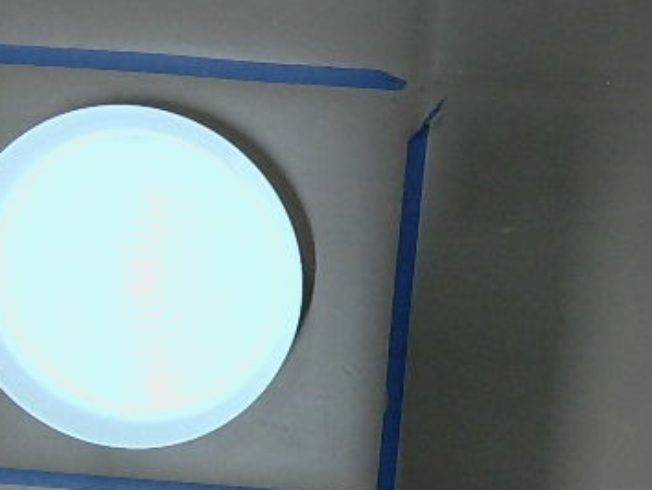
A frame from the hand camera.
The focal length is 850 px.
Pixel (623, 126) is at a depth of 44 cm.
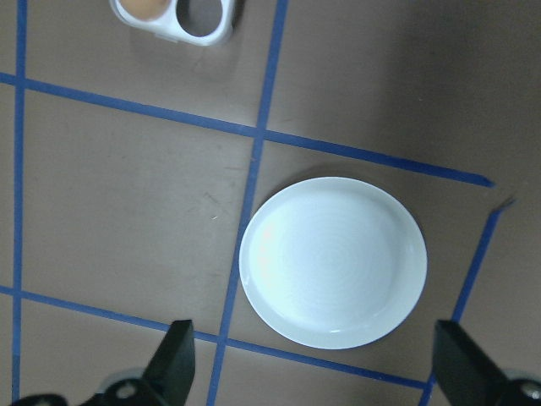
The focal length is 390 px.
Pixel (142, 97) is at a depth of 38 cm.
